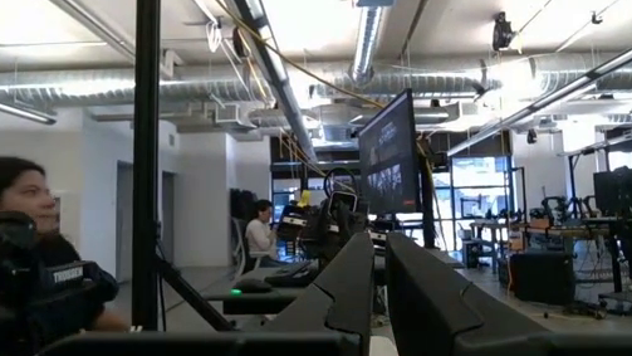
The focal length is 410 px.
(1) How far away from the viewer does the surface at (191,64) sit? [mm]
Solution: 4665 millimeters
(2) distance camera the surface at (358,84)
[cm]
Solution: 445.7 centimeters
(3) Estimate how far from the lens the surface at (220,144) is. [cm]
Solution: 607.9 centimeters
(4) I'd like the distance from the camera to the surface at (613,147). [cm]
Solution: 497.0 centimeters
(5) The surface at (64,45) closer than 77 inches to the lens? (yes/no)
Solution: no
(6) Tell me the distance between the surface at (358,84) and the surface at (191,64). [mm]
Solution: 1892 millimeters
